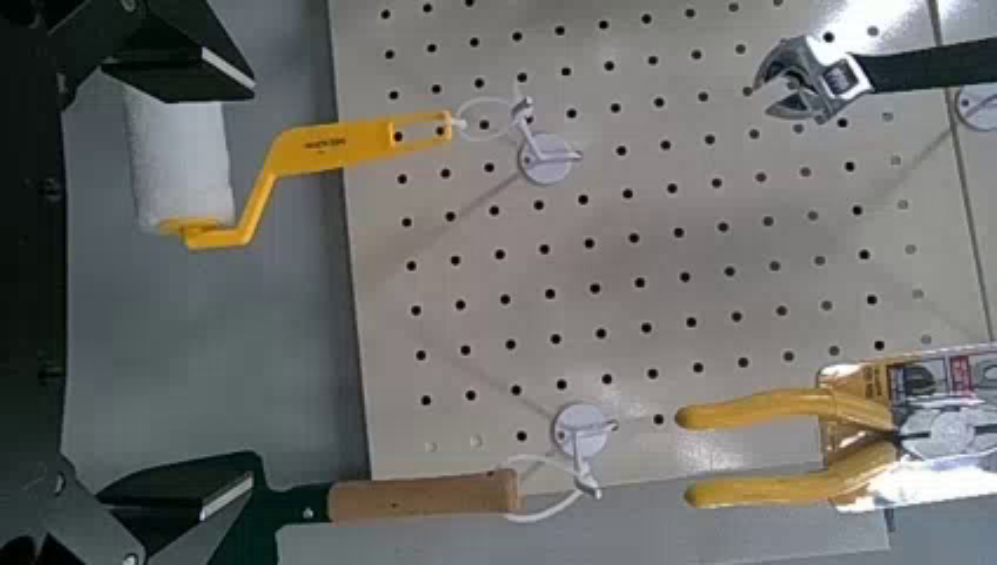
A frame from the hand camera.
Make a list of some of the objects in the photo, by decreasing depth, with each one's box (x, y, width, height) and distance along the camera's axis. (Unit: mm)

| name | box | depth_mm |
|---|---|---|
| white pegboard | [332, 0, 656, 485] | 325 |
| white hook | [555, 405, 63, 94] | 317 |
| yellow paint roller | [125, 89, 329, 161] | 240 |
| yellow handle pliers | [675, 388, 223, 120] | 233 |

